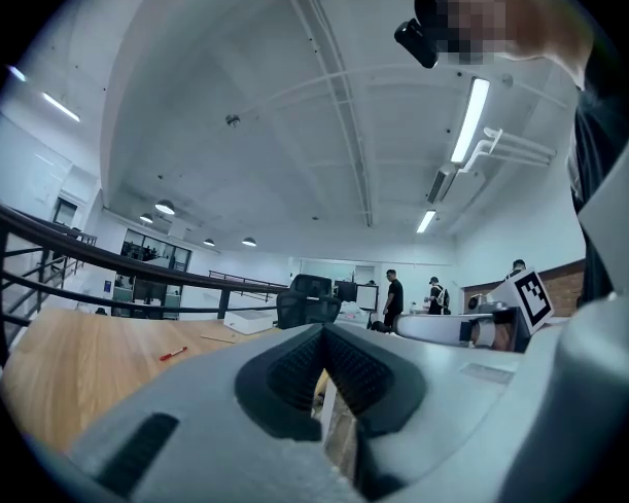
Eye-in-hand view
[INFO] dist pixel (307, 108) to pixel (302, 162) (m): 1.20
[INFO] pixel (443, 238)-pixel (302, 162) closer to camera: pixel (302, 162)
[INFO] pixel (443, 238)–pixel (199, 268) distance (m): 9.63
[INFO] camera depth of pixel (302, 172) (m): 3.24
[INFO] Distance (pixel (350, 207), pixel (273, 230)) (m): 3.26
